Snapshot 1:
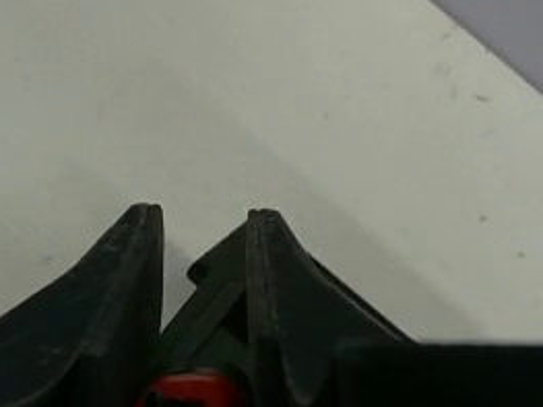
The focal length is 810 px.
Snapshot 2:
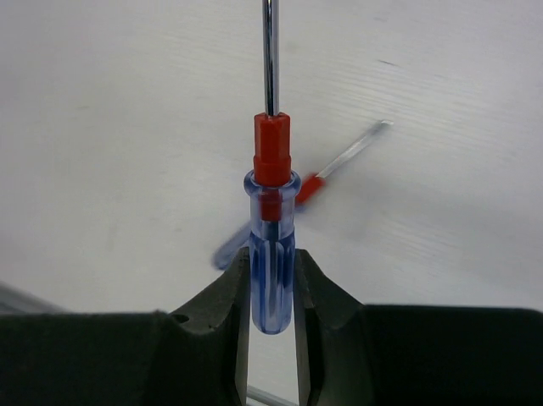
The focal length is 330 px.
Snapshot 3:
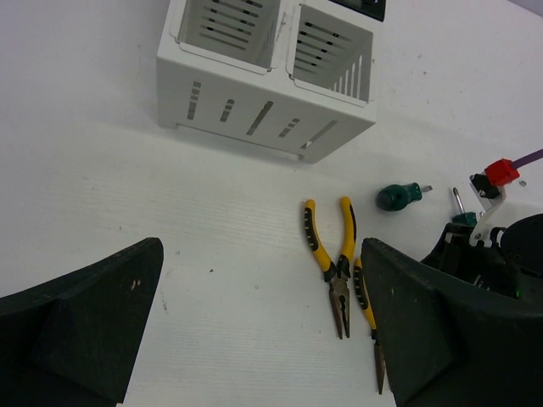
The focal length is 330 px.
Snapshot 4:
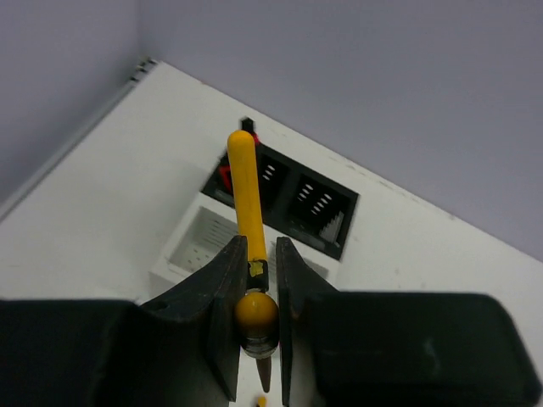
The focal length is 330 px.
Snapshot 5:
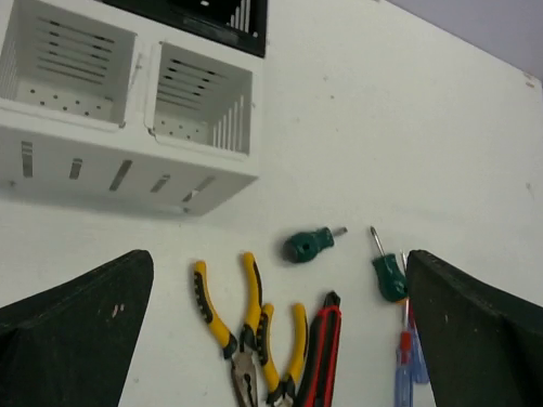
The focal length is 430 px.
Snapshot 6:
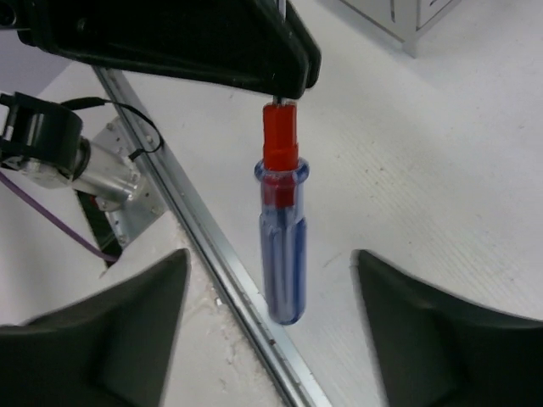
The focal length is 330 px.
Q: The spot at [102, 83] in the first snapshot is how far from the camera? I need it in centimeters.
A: 35.3 cm.
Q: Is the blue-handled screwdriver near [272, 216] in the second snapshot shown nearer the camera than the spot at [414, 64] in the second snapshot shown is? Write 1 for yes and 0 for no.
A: 1
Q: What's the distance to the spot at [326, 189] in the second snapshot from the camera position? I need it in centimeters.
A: 23.7 cm.
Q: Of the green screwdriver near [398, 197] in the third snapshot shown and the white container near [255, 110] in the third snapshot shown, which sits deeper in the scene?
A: The green screwdriver.
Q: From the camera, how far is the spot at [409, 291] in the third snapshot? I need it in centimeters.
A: 9.7 cm.
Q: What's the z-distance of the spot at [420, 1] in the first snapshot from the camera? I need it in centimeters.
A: 39.8 cm.
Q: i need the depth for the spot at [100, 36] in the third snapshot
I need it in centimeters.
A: 35.2 cm.
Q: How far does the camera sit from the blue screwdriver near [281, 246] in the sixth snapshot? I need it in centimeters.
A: 13.4 cm.
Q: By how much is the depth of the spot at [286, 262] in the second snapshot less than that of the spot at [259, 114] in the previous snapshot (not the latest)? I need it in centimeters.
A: 19.9 cm.
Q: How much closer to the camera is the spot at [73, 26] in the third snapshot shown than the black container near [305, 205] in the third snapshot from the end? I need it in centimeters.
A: 14.4 cm.
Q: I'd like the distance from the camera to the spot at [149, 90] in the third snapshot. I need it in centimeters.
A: 35.8 cm.
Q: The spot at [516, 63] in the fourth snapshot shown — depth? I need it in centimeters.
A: 42.5 cm.
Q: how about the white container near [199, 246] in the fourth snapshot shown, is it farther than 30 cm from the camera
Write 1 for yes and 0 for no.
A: 1
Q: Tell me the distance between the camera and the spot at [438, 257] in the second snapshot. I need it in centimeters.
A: 22.9 cm.
